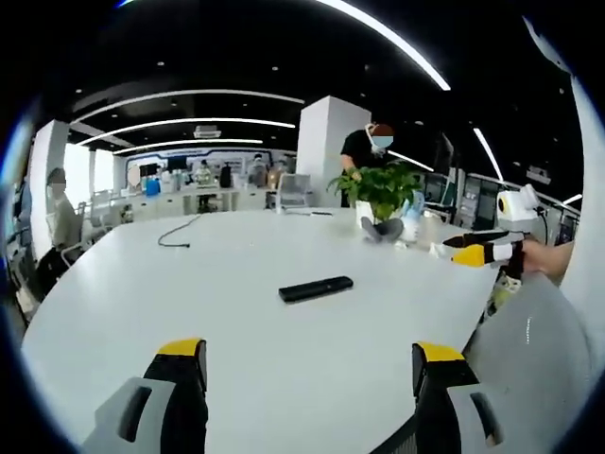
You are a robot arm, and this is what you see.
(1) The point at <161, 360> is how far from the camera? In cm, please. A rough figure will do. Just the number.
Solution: 6
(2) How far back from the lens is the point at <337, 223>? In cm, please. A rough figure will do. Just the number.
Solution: 94
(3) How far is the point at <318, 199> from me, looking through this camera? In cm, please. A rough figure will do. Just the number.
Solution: 308
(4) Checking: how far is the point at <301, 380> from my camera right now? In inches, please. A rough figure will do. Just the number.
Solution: 7
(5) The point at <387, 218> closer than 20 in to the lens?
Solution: no
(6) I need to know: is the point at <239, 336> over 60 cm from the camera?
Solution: no
